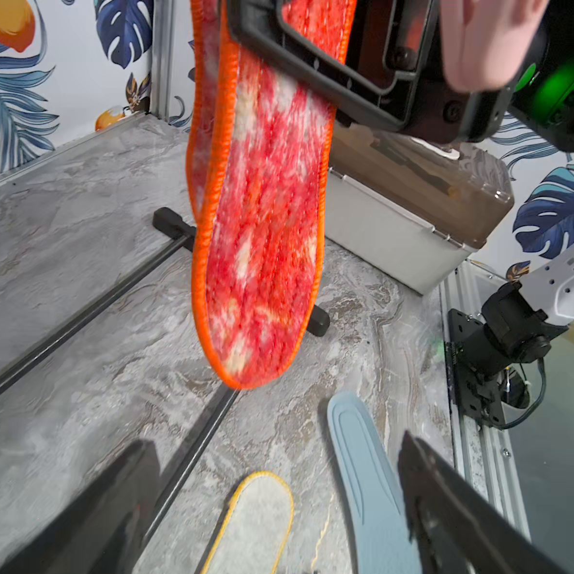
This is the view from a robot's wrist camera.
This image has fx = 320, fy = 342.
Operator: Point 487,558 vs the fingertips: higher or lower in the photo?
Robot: Lower
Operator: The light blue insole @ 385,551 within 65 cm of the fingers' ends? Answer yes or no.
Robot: Yes
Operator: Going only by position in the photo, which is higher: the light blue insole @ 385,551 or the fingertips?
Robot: The fingertips
